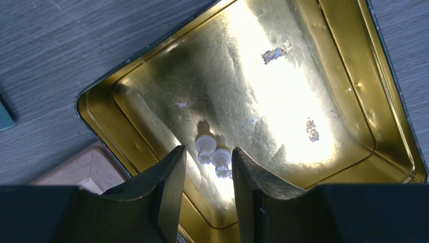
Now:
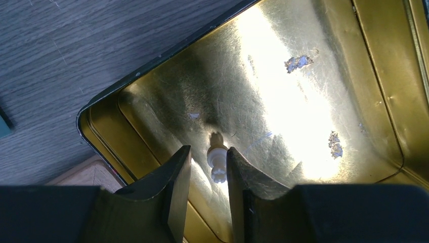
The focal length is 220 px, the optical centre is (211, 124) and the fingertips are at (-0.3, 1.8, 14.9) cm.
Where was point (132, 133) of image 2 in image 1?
[126, 122]
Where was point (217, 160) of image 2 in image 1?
[204, 144]
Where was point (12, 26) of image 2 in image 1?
[17, 26]
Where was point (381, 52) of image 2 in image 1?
[345, 44]
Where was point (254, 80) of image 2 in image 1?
[235, 71]
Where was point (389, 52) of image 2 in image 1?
[352, 45]
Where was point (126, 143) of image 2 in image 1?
[121, 130]
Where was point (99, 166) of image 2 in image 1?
[95, 152]
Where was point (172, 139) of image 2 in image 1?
[163, 127]
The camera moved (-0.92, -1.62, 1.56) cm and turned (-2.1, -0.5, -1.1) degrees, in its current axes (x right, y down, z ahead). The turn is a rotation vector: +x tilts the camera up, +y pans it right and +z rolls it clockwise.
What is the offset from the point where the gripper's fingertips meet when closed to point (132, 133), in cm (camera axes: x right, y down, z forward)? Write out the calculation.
In image 1: (126, 122)
Lens distortion: small
With the camera's turn undone = (126, 122) rotated by (2.1, 0.5, 1.1) degrees = (128, 112)
Parallax in y = 112 - 133 = -21 px
Pixels from centre = 112 - 124 = -12 px
Depth = (focal length * move down - pixels from centre * move ahead) / parallax = (220 * (-1.62) - (-12) * 1.56) / (-21) = (-356.4 - (-18.72)) / (-21) = -337.68 / (-21) = 16.1 cm
Right of the camera = (x - centre x) * depth / focal length = (132 - 211) * 16.1 / 220 = -5.8 cm
Down from the camera = (y - centre y) * depth / focal length = (133 - 124) * 16.1 / 220 = 0.7 cm
Offset = (right, down, depth) - fingertips = (-5.8, 0.7, 16.1) - (-0.3, 1.8, 14.9) = (-5.5, -1.1, 1.2) cm
Between the fingers? no
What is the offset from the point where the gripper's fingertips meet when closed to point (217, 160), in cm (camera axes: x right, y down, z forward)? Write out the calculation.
In image 1: (204, 144)
Lens distortion: small
With the camera's turn undone = (204, 144) rotated by (2.1, 0.5, 1.1) degrees = (206, 136)
Parallax in y = 136 - 160 = -24 px
Pixels from centre = 136 - 124 = 12 px
Depth = (focal length * move down - pixels from centre * move ahead) / parallax = (220 * (-1.62) - 12 * 1.56) / (-24) = (-356.4 - 18.72) / (-24) = -375.12 / (-24) = 15.6 cm
Right of the camera = (x - centre x) * depth / focal length = (217 - 211) * 15.6 / 220 = 0.4 cm
Down from the camera = (y - centre y) * depth / focal length = (160 - 124) * 15.6 / 220 = 2.6 cm
Offset = (right, down, depth) - fingertips = (0.4, 2.6, 15.6) - (-0.3, 1.8, 14.9) = (0.7, 0.8, 0.7) cm
Between the fingers? yes
